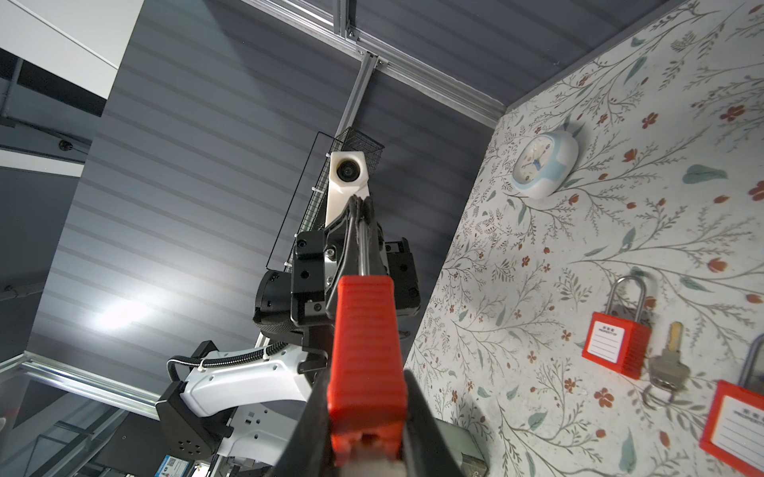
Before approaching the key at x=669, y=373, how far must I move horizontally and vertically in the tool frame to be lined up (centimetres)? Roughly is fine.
In the gripper's own frame, pointing the fingers straight at the key at x=669, y=373 calls for a shift of 25 cm to the right and 10 cm down.

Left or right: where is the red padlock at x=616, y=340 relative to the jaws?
The red padlock at x=616, y=340? right.

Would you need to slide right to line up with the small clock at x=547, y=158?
Yes.

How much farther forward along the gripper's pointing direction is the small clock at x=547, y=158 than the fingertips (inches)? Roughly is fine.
13 in in the pointing direction.

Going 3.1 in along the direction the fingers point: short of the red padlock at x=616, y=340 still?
Yes.

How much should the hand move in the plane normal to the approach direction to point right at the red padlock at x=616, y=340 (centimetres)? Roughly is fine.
You'd move 23 cm to the right and 10 cm down.

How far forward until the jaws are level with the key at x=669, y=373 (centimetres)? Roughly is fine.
I'd say 8 cm.

